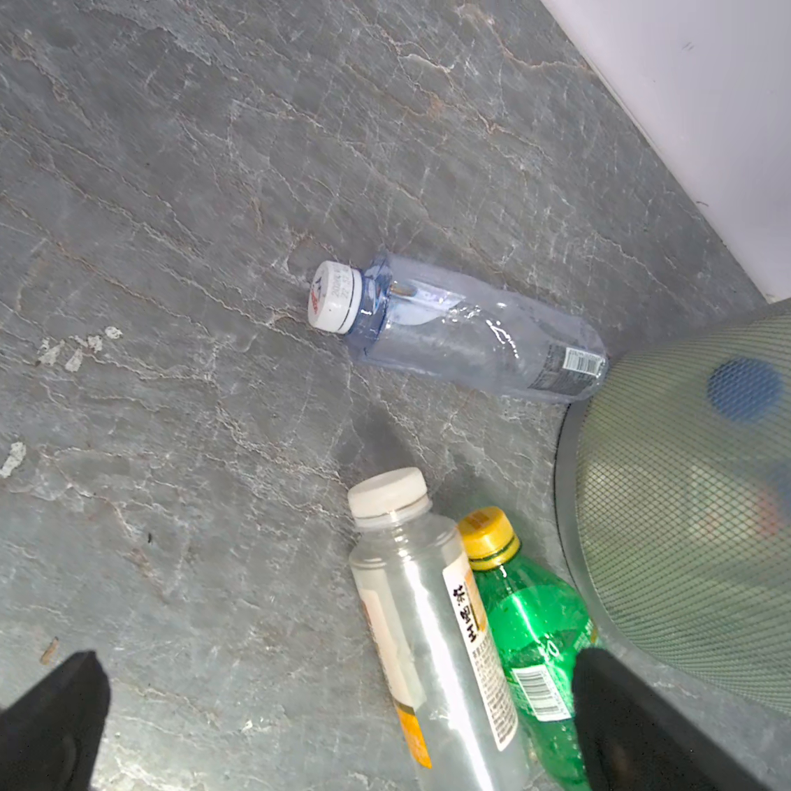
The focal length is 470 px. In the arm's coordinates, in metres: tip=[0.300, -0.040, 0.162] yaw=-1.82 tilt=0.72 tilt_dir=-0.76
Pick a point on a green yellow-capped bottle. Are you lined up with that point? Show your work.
Green yellow-capped bottle: pixel (541, 624)
Where the gripper would land if lowered vertically: (199, 570)
Offset right in the image ≈ 0.162 m
Offset up in the image ≈ -0.028 m
Image right, in the arm's axes = (cos(yaw), sin(yaw)) = (cos(-1.82), sin(-1.82)) = (-0.247, -0.969)
Image up, in the arm's axes = (-sin(yaw), cos(yaw)) = (0.969, -0.247)
Move = offset right × image right + offset up × image up = 0.162 × (-0.247, -0.969) + (-0.028) × (0.969, -0.247) = (-0.067, -0.150) m
Target = tip + move = (0.300, -0.040) + (-0.067, -0.150) = (0.233, -0.190) m
Distance to move = √((-0.067)² + (-0.150)²) = 0.164 m
Lined up (within 0.02 m)? 0.164 ≥ 0.02, so no
